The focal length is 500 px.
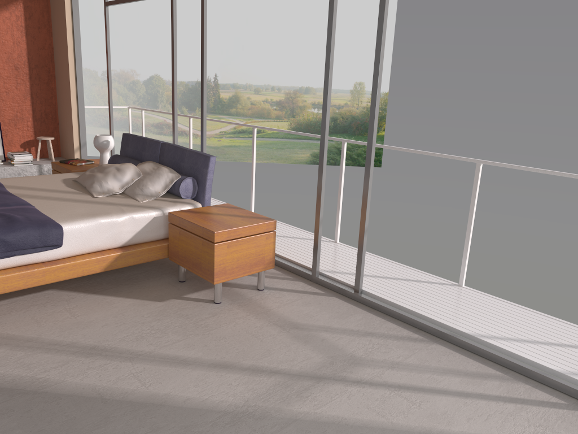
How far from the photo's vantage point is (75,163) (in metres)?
5.54

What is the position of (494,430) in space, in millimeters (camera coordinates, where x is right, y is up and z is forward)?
(995, -1030, 2420)

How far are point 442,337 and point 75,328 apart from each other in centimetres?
236

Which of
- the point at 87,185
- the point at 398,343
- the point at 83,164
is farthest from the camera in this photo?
the point at 83,164

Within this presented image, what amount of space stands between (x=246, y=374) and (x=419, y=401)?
3.07ft

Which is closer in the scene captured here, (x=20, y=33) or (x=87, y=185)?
(x=87, y=185)

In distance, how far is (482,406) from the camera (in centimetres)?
260

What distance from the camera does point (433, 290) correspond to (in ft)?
12.7

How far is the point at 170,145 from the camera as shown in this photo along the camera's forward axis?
15.3 ft

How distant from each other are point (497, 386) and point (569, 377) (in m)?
0.41

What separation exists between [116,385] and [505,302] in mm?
2747

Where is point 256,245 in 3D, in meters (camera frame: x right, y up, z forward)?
(-0.24, -0.21, 3.70)

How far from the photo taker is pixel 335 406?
8.35 feet

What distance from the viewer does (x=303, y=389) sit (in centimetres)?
267

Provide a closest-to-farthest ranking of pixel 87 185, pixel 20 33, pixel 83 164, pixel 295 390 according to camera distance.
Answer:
pixel 295 390 < pixel 87 185 < pixel 83 164 < pixel 20 33

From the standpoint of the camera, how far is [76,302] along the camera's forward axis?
354 centimetres

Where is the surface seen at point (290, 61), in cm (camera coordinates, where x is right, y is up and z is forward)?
(7, 727, 2340)

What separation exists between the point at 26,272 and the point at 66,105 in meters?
4.78

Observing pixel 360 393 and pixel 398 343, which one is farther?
pixel 398 343

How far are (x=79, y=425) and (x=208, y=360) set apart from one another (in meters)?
0.78

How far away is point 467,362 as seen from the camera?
3010 mm

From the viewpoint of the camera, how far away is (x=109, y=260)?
11.9 ft

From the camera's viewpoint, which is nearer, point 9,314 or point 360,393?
point 360,393
